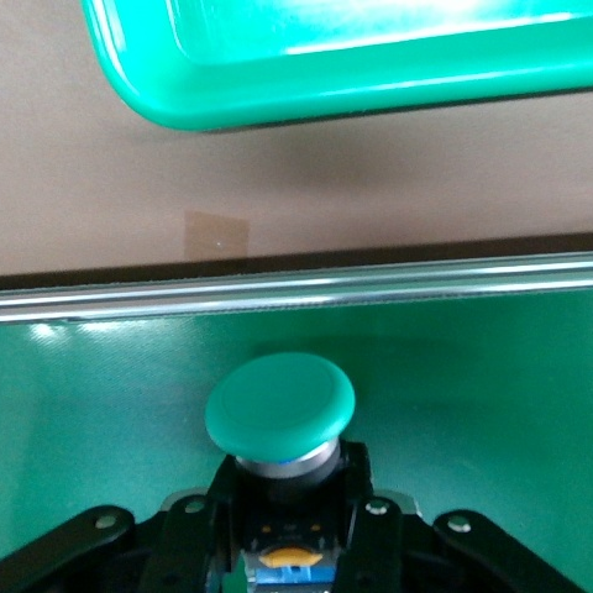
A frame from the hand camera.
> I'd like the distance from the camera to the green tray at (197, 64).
18.2 cm
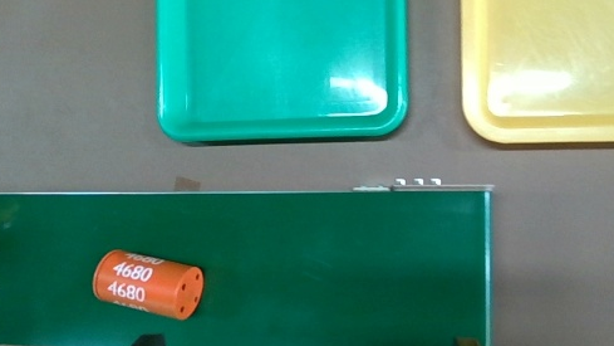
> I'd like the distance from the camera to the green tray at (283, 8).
48.7 cm
